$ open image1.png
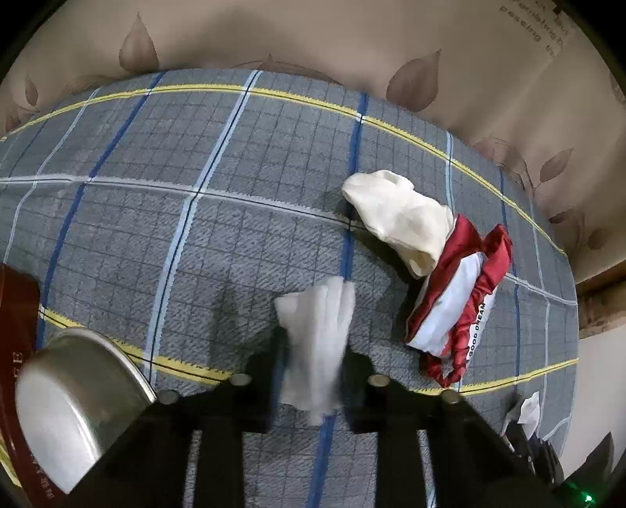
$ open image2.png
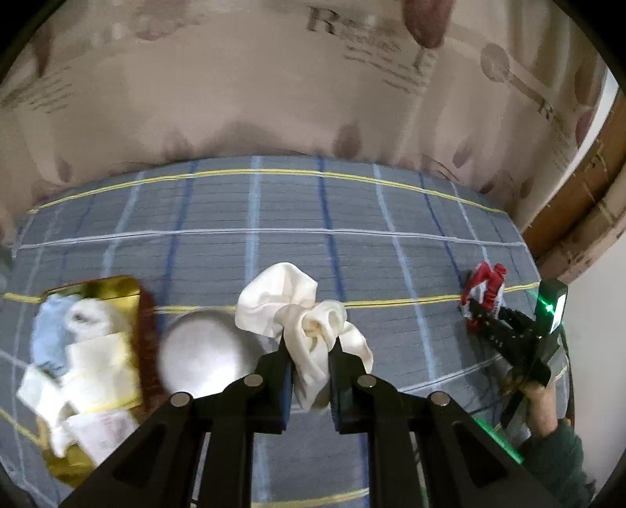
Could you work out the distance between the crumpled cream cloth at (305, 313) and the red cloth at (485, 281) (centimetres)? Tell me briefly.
About 32.1 cm apart.
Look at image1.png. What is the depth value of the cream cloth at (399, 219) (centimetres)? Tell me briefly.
Somewhere near 12.4 cm.
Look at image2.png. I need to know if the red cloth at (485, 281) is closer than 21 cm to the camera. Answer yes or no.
No
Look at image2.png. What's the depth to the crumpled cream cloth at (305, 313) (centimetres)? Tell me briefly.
Close to 9.9 cm.
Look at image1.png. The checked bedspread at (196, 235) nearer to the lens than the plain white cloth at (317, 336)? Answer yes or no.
No
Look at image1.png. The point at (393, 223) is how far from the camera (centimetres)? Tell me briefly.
12.5 cm, roughly.
